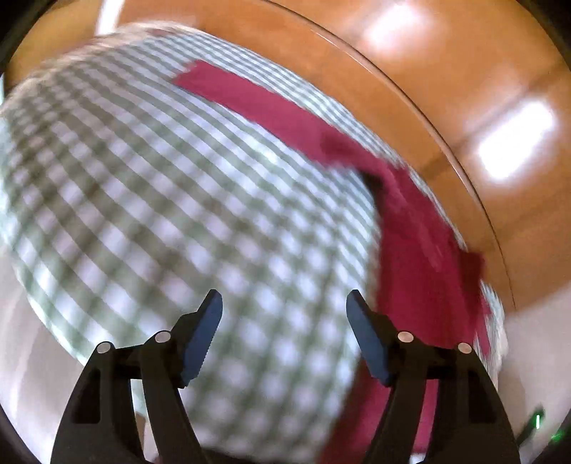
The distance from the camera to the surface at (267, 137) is 10 in.
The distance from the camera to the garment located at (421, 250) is 13 in.
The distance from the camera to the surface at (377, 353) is 3 in.
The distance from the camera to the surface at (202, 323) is 3 in.
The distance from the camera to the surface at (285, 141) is 11 in.
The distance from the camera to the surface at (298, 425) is 5 in.
